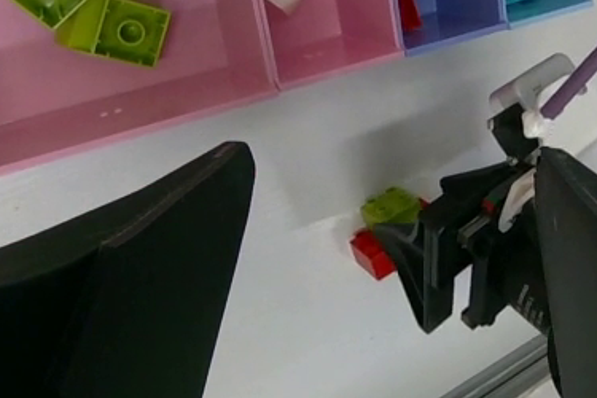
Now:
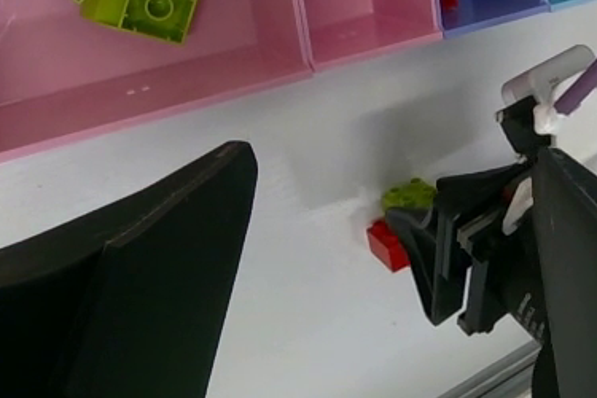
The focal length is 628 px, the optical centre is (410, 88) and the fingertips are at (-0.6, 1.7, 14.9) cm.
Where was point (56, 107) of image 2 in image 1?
[31, 130]
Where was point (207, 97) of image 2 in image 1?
[178, 117]
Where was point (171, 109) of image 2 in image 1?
[143, 128]
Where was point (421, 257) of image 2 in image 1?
[408, 267]
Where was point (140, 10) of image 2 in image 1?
[113, 36]
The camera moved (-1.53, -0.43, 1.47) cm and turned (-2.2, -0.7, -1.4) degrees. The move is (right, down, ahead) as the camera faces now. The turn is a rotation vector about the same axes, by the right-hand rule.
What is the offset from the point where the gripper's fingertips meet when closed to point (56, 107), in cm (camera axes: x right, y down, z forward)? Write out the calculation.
Same point in image 1: (31, 130)
Lens distortion: small
With the camera's turn undone = (31, 130) rotated by (2.2, 0.7, 1.4) degrees = (41, 97)
Disparity in x = 41 - 56 = -15 px
Pixels from centre = 41 - 410 = -369 px
Depth = (focal length × move right - pixels from centre × move ahead) / disparity = (628 × (-1.53) - (-369) × 1.47) / (-15) = (-960.84 - (-542.43)) / (-15) = -418.41 / (-15) = 27.9 cm
Right of the camera ≈ -15.9 cm
Down from the camera ≈ 0.8 cm
From the fingertips = (right, down, depth) - fingertips = (-15.9, 0.8, 27.9) - (-0.6, 1.7, 14.9) = (-15.3, -0.9, 13.0) cm
Is that point where the fingertips would close? no
